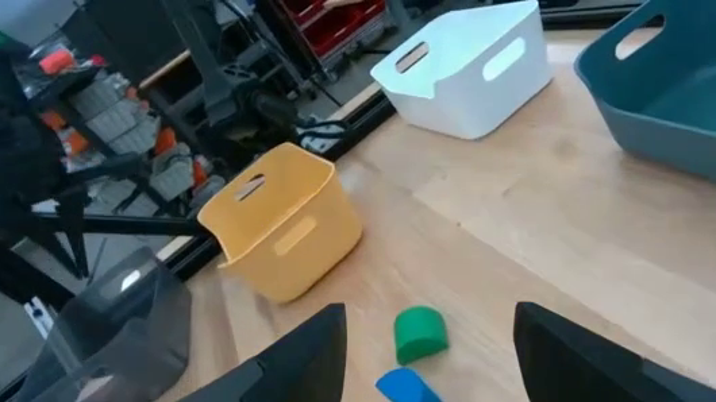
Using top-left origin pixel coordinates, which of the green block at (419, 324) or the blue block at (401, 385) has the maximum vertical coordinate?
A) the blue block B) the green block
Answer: A
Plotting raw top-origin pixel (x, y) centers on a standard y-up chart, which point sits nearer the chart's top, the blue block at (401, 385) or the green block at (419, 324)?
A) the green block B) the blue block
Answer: B
